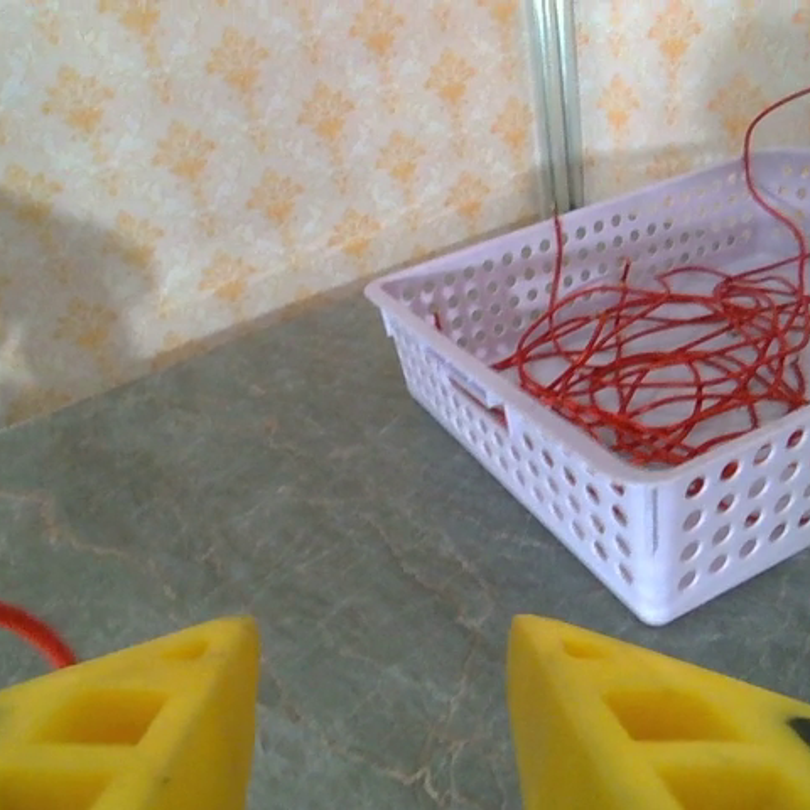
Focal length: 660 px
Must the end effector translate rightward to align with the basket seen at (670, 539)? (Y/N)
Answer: Y
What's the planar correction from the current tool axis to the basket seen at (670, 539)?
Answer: 0.098 metres right; 0.069 metres down
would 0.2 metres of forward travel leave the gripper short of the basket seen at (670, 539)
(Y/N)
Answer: N
